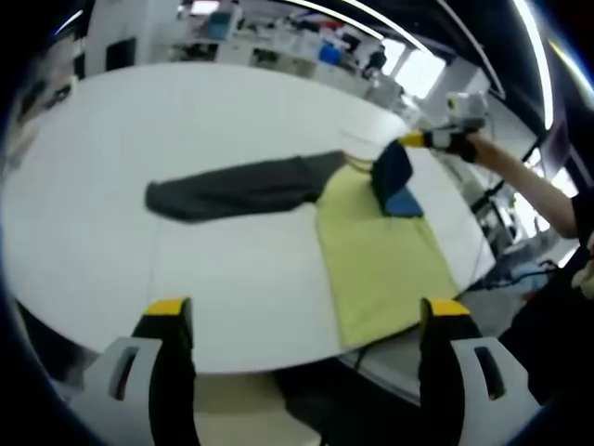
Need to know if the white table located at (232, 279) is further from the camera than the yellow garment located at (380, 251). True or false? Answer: false
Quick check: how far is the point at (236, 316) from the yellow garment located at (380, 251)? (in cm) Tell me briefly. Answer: Roughly 28.0 centimeters.
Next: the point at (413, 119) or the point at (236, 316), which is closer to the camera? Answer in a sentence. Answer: The point at (236, 316) is closest.
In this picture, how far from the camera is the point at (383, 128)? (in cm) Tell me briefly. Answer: About 84.1 centimeters.
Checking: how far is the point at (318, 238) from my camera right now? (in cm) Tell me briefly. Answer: About 32.6 centimeters from the camera.
